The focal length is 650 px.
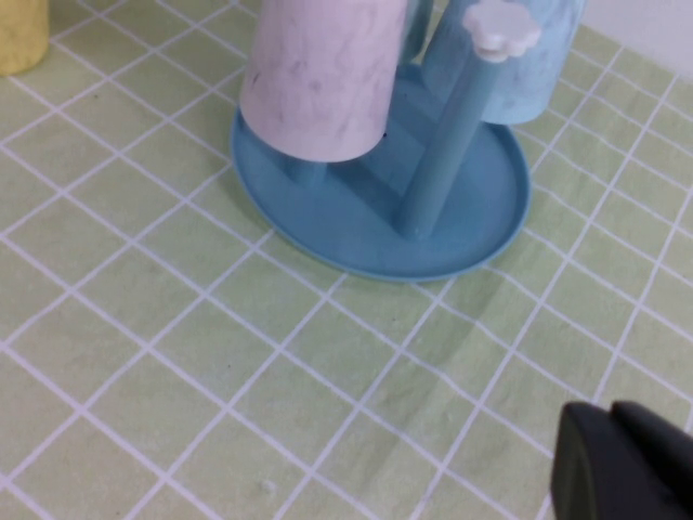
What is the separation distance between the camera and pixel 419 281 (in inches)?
14.09

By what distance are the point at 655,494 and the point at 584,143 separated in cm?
41.8

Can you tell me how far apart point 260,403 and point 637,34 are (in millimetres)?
443

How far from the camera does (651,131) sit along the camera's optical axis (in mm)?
488

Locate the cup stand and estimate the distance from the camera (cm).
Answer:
(476, 217), 40.0 cm

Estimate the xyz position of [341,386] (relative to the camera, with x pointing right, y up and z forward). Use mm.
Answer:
(-1, -55, 322)

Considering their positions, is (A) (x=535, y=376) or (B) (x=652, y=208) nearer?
(A) (x=535, y=376)

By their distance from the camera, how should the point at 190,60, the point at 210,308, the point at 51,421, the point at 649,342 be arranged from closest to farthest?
the point at 51,421, the point at 210,308, the point at 649,342, the point at 190,60

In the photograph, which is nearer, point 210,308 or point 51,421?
point 51,421

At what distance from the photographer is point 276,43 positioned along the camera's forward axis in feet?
0.934

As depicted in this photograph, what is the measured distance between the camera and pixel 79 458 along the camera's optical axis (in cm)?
27.9

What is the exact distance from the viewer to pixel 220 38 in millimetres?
444

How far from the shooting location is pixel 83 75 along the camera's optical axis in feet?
1.311

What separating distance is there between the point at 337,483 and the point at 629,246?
24.7 centimetres

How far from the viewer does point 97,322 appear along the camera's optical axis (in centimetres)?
31.4

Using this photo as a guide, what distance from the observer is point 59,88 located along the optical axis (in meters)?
0.389

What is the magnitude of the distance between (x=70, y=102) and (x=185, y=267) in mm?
131

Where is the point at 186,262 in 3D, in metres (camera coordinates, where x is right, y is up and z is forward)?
(-0.082, 0.006, 0.342)
